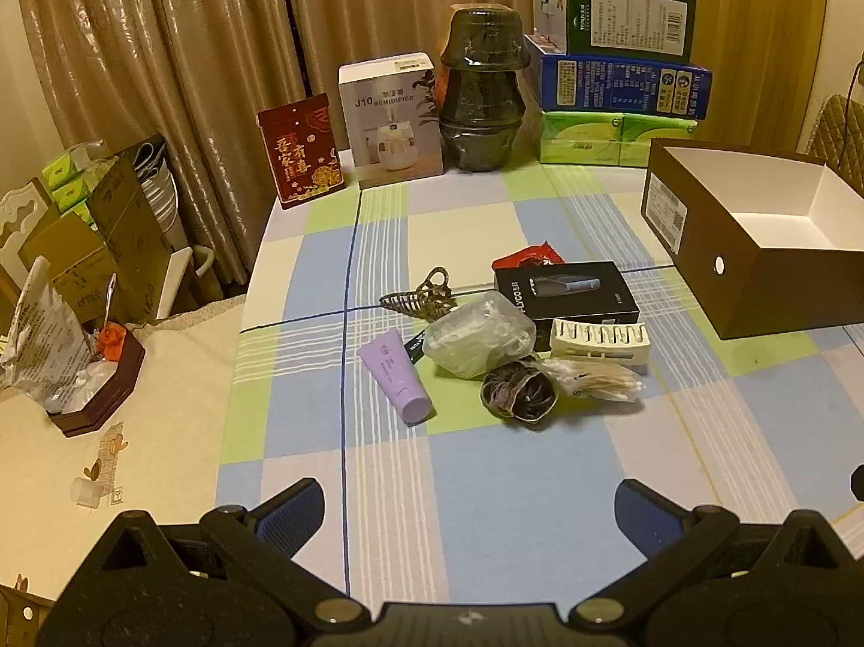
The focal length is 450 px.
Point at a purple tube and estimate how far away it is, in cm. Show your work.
Pixel: (383, 357)
Opposite edges: (382, 389), (415, 369)
Size in pixels = √((415 − 382)² + (389 − 369)²) = 39 px
Physical size ≈ 3.3 cm
Distance = focal length × physical size ÷ size in pixels = 450 × 3.3 ÷ 39 = 38.1 cm
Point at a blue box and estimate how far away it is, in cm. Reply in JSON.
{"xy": [610, 84], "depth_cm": 54.0}
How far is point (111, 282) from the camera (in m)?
0.81
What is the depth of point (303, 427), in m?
0.38
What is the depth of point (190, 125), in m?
1.17
